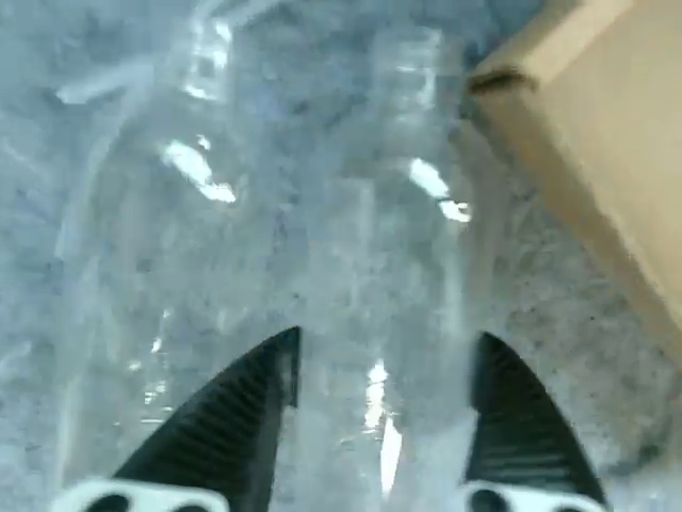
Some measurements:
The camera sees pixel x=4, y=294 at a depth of 130 mm.
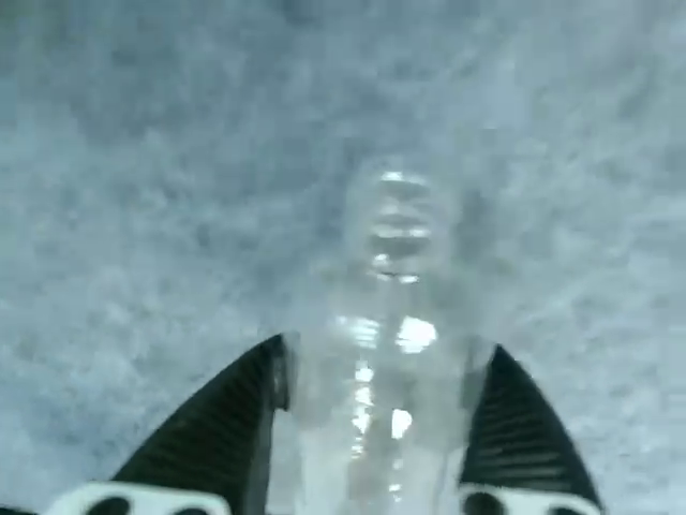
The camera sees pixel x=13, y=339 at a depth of 151 mm.
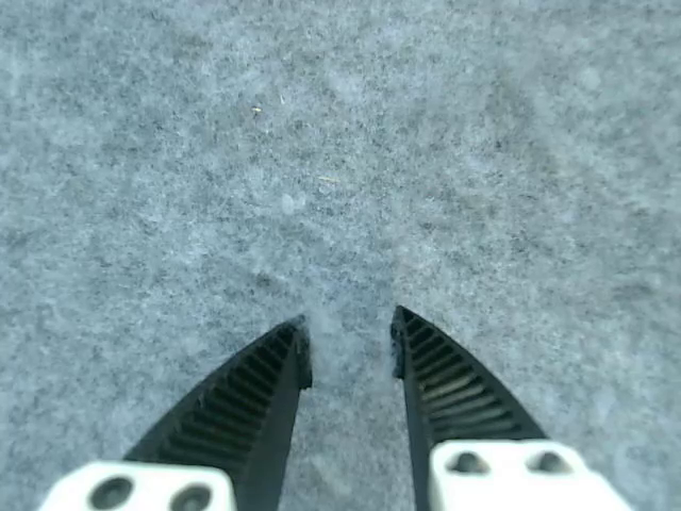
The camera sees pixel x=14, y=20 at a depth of 139 mm.
